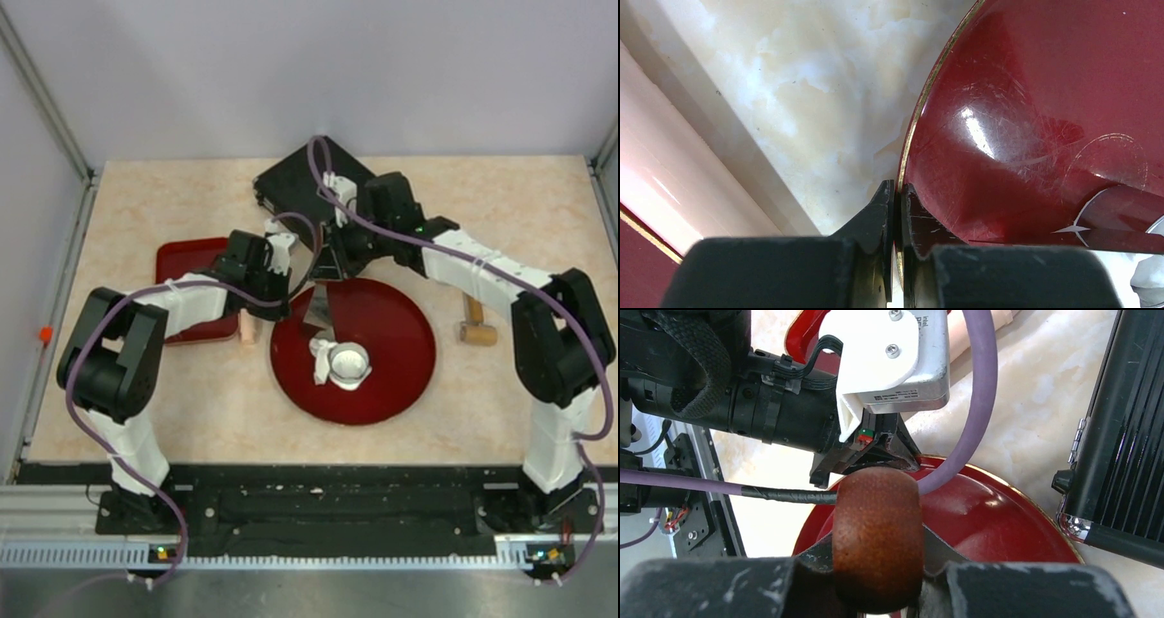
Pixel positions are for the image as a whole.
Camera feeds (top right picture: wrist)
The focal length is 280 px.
From the viewpoint of this photo, the spot at (1059, 232) is eighteen centimetres away.
The range from the camera to the spot at (810, 143) is fourteen centimetres.
The camera sees the spot at (1043, 40) at a depth of fifteen centimetres.
The distance from the spot at (790, 137) to the spot at (1043, 40) is fourteen centimetres.
The camera sees the spot at (686, 164) at a depth of eleven centimetres.
The scene depth at the spot at (770, 104) is thirteen centimetres.
The estimated depth of the spot at (790, 137) from the camera is fourteen centimetres.
